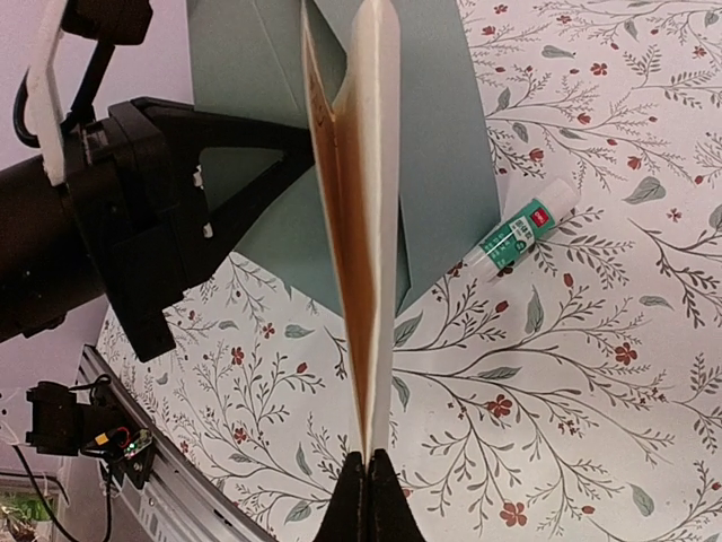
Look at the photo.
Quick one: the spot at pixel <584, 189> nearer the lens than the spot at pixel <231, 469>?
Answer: Yes
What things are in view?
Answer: Robot grippers, folded paper-like item, glue stick, grey-green sheets, floral tablecloth, metal rail, cables
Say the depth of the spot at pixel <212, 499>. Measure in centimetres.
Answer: 31.5
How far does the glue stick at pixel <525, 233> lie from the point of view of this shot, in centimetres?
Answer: 23.2
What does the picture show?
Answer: A black robot gripper and a folded, pale paper-like item, open to a brown inside, are seen over a floral-patterned surface with a glue stick and grey-green sheets on it.
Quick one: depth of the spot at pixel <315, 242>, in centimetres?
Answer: 18.8
